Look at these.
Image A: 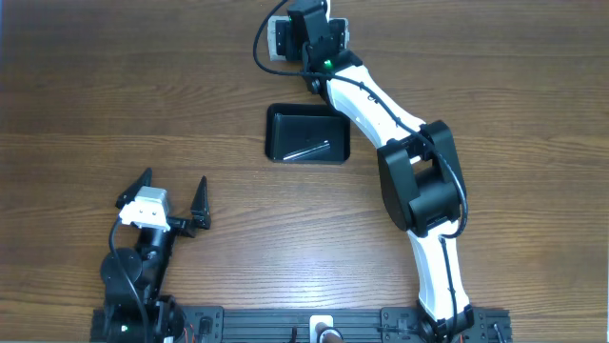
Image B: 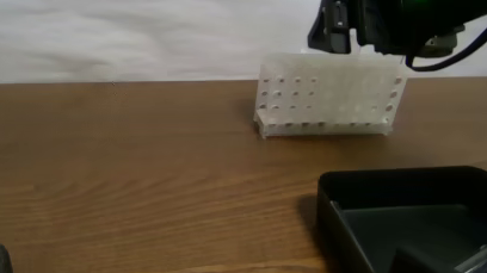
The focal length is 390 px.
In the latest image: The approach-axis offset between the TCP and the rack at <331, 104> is 39.3 centimeters.
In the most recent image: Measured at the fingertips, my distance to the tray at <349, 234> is 24.2 centimeters.
